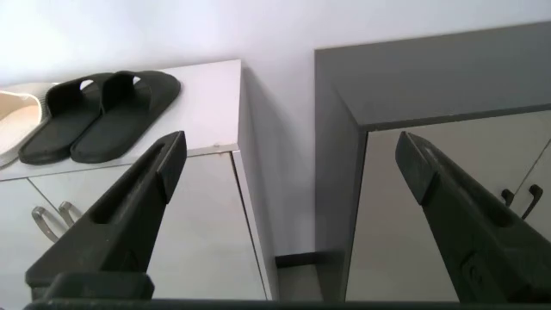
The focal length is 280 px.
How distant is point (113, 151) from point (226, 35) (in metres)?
0.331

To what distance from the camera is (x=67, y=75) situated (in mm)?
556

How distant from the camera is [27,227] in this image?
0.405 meters

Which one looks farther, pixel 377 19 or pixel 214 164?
pixel 377 19

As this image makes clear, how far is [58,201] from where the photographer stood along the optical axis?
382 millimetres

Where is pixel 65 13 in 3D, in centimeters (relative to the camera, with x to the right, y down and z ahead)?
(-37.3, -25.2, 49.9)

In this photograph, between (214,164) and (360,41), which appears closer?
(214,164)

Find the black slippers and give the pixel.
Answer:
(90, 102)

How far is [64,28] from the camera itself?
51.2 cm

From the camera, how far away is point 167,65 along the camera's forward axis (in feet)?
1.889

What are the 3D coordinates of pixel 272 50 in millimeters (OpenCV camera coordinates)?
(-4, -219, 594)

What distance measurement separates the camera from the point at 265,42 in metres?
0.582

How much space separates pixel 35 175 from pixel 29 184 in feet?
0.069

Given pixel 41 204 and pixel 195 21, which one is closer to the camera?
pixel 41 204

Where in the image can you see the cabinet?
(211, 95)

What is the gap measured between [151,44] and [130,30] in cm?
4.1

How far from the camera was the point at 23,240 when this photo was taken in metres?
0.421

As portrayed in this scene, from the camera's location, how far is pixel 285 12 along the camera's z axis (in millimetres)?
553

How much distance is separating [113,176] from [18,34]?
379mm
